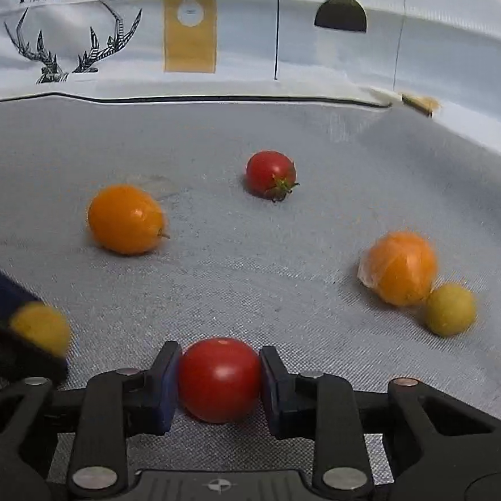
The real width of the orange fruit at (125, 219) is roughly 3.9 cm.
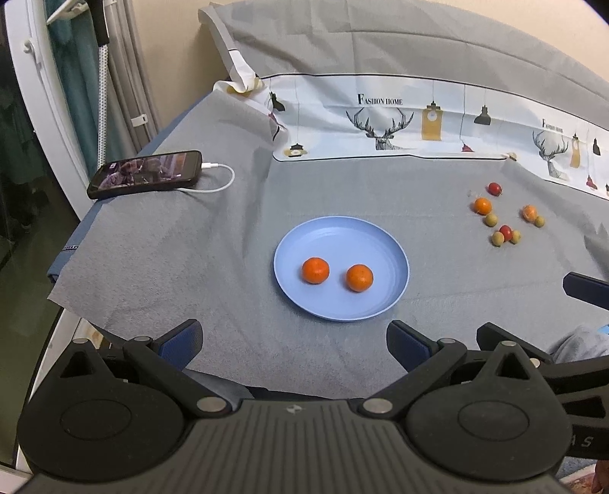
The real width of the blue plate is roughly 19.7 cm.
